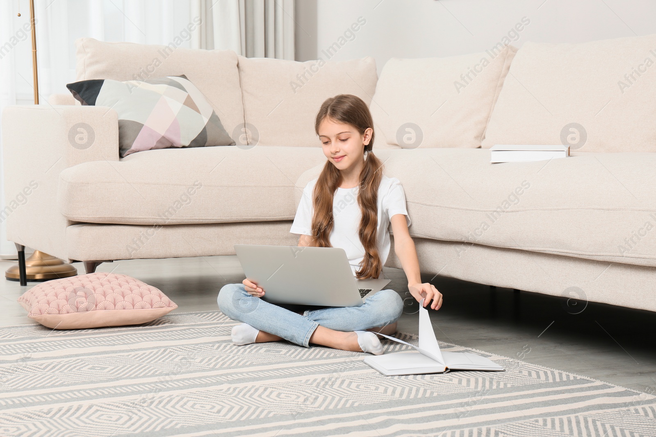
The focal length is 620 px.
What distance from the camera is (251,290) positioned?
159cm

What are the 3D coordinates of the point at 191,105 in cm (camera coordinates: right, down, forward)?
(-53, -44, 243)

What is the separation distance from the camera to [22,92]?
312 cm

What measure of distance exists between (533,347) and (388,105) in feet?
4.34

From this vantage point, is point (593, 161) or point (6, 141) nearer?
point (593, 161)

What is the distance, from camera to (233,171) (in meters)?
2.05

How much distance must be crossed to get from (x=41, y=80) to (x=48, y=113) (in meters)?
1.26

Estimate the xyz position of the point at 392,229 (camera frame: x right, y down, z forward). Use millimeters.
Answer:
(181, 31, 1751)

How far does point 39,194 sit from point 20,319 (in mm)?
519

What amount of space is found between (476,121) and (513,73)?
22cm

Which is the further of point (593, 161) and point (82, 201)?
point (82, 201)

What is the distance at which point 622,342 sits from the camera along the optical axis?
1.62 meters

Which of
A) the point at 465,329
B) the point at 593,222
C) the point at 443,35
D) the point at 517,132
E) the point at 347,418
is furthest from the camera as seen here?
the point at 443,35

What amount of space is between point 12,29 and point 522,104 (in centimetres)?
244

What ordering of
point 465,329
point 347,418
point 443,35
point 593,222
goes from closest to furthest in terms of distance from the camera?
point 347,418
point 593,222
point 465,329
point 443,35

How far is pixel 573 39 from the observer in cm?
245

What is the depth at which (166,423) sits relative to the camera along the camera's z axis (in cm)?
104

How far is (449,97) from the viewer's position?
2.38 metres

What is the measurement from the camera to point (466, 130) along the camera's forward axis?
2.31m

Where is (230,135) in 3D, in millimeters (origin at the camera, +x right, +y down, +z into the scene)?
(-419, -355, 2664)

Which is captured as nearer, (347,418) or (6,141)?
(347,418)

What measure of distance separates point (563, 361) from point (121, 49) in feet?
6.65

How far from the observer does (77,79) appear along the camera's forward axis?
8.27ft
